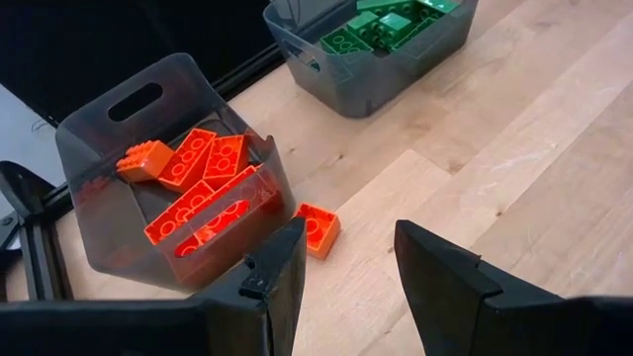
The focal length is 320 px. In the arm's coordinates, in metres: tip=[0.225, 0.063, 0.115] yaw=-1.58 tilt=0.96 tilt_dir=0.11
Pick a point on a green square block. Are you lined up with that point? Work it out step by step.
Green square block: pixel (339, 43)
Where the gripper would land if it went straight down: (369, 317)
Error right in the image ≈ -0.006 m
Error up in the image ≈ 0.275 m
Image right, in the arm's axes = (cos(yaw), sin(yaw)) = (cos(-1.58), sin(-1.58)) = (-0.009, -1.000)
Image up, in the arm's axes = (-sin(yaw), cos(yaw)) = (1.000, -0.009)
Move = error right × image right + error up × image up = -0.006 × (-0.009, -1.000) + 0.275 × (1.000, -0.009) = (0.275, 0.004) m
Target = tip + move = (0.225, 0.063) + (0.275, 0.004) = (0.500, 0.067) m
Distance to move = √(0.275² + 0.004²) = 0.275 m
Lined up (within 0.02 m)? 0.275 ≥ 0.02, so no
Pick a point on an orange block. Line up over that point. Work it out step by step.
Orange block: pixel (183, 171)
Where the gripper would land if it went straight down: (369, 317)
Error right in the image ≈ -0.157 m
Error up in the image ≈ 0.129 m
Image right, in the arm's axes = (cos(yaw), sin(yaw)) = (cos(-1.58), sin(-1.58)) = (-0.009, -1.000)
Image up, in the arm's axes = (-sin(yaw), cos(yaw)) = (1.000, -0.009)
Move = error right × image right + error up × image up = -0.157 × (-0.009, -1.000) + 0.129 × (1.000, -0.009) = (0.130, 0.156) m
Target = tip + move = (0.225, 0.063) + (0.130, 0.156) = (0.355, 0.219) m
Distance to move = √(0.130² + 0.156²) = 0.203 m
Lined up before the move (within 0.02 m)? 0.203 ≥ 0.02, so no
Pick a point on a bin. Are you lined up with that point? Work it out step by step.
Bin: pixel (165, 103)
Where the gripper would land if it went straight down: (369, 317)
Error right in the image ≈ -0.189 m
Error up in the image ≈ 0.208 m
Image right, in the arm's axes = (cos(yaw), sin(yaw)) = (cos(-1.58), sin(-1.58)) = (-0.009, -1.000)
Image up, in the arm's axes = (-sin(yaw), cos(yaw)) = (1.000, -0.009)
Move = error right × image right + error up × image up = -0.189 × (-0.009, -1.000) + 0.208 × (1.000, -0.009) = (0.210, 0.187) m
Target = tip + move = (0.225, 0.063) + (0.210, 0.187) = (0.435, 0.250) m
Distance to move = √(0.210² + 0.187²) = 0.281 m
Lined up (within 0.02 m)? 0.281 ≥ 0.02, so no
